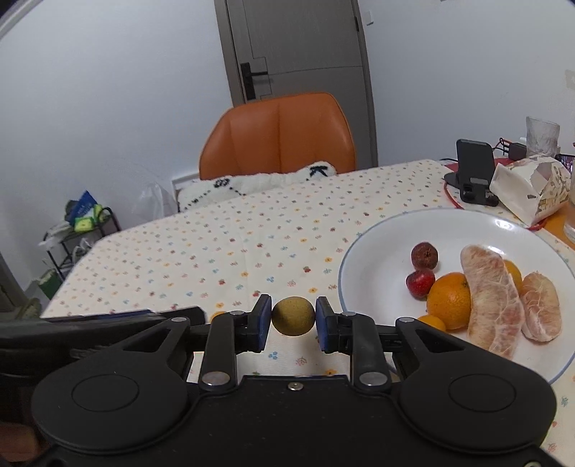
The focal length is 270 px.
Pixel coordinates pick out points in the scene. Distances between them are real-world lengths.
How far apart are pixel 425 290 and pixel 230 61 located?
5.271 feet

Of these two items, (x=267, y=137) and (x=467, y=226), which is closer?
(x=467, y=226)

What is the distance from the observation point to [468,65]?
0.70 metres

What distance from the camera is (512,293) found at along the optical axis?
5.18 inches

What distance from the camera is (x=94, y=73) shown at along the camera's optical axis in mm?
1098

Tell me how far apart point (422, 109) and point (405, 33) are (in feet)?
1.35

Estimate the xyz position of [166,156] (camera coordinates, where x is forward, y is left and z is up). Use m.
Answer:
(1.496, 0.809, 0.508)

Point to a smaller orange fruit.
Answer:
(431, 322)

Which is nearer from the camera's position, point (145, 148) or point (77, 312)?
point (77, 312)

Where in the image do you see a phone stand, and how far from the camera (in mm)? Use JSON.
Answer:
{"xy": [473, 169], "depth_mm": 333}

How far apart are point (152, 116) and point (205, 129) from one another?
35.6 cm

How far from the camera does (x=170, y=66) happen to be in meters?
1.24

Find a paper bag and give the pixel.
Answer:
(528, 190)

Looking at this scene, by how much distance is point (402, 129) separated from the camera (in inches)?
52.85

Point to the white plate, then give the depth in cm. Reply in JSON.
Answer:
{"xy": [377, 258], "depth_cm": 22.5}

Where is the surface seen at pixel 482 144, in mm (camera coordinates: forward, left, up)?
(334, -298, 147)

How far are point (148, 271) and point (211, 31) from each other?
1.56 metres

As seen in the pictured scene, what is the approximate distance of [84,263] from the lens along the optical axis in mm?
360

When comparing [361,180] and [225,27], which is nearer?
[361,180]

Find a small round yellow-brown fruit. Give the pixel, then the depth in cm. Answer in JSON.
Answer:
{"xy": [293, 315], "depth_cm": 12.8}

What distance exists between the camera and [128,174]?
148.0 centimetres

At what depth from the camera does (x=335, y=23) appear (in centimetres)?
127.0
